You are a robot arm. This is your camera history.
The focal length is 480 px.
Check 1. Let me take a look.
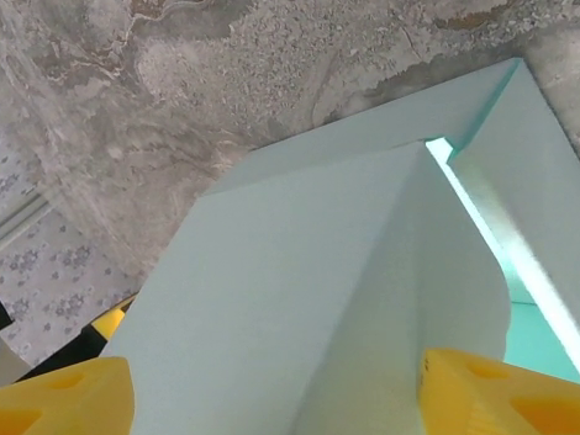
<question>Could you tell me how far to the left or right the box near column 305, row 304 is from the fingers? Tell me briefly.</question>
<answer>0.007 metres right, roughly.</answer>
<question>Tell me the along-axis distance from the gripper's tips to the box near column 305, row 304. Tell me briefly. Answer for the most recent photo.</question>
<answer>0.015 metres from the fingertips.</answer>
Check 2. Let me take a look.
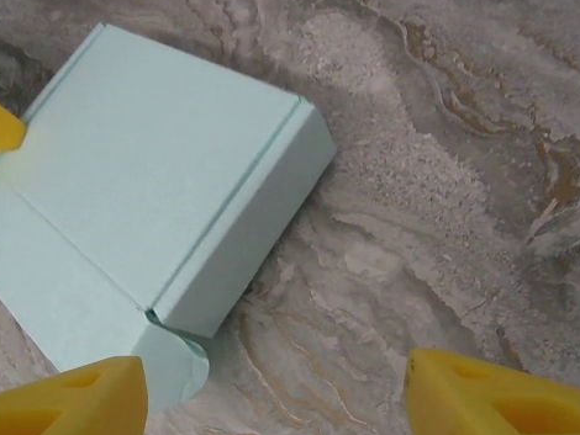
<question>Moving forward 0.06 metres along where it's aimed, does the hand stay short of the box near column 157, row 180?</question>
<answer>Yes</answer>
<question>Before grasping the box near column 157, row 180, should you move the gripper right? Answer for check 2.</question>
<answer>No</answer>
